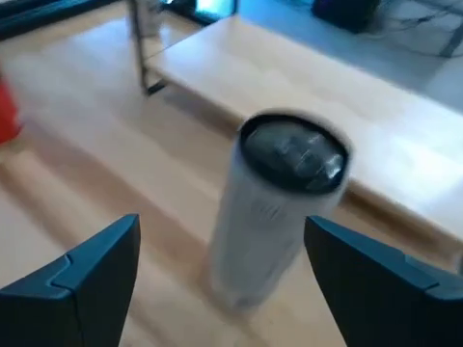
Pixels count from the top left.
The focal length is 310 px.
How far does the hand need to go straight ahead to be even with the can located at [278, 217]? ~31 millimeters
